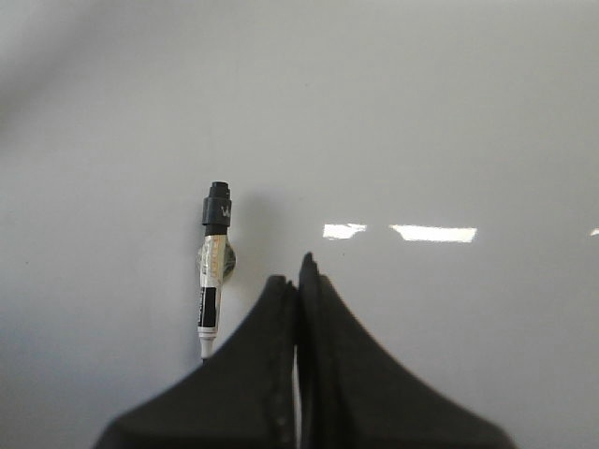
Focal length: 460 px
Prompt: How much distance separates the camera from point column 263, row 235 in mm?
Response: I'd estimate 373 mm.

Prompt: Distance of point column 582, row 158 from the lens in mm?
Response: Its depth is about 384 mm.

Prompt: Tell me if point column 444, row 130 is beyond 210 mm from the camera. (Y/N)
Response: Y.

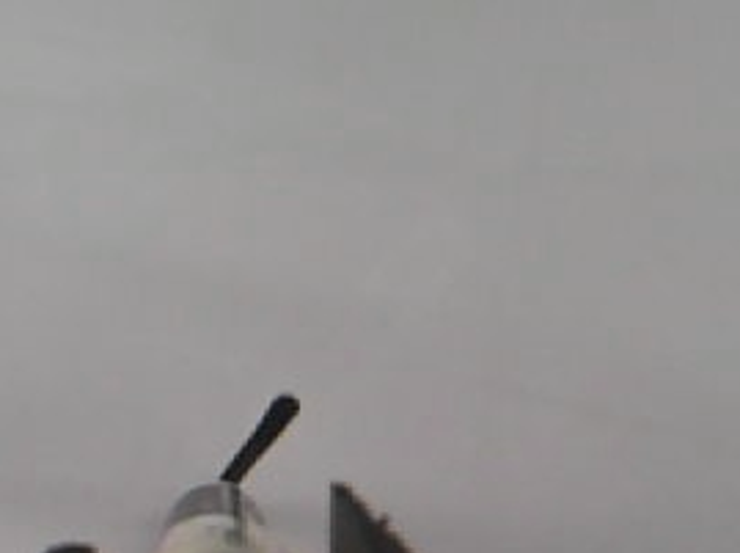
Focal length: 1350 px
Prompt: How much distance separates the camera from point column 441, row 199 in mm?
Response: I'd estimate 202 mm.

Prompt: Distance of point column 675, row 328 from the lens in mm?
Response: Its depth is about 201 mm.

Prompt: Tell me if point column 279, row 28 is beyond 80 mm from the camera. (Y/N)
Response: Y.

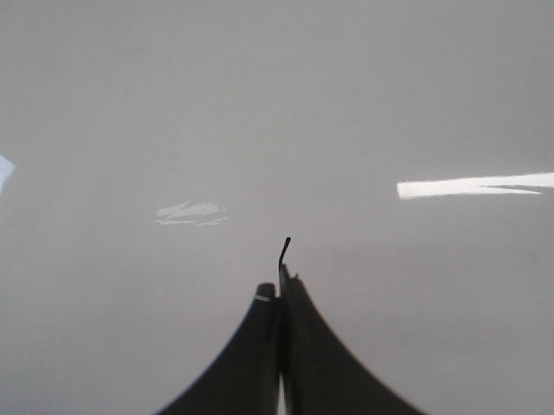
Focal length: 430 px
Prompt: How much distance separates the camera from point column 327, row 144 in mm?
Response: I'd estimate 386 mm.

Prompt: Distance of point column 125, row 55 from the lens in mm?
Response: Its depth is about 476 mm.

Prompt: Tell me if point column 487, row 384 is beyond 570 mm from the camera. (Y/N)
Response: N.

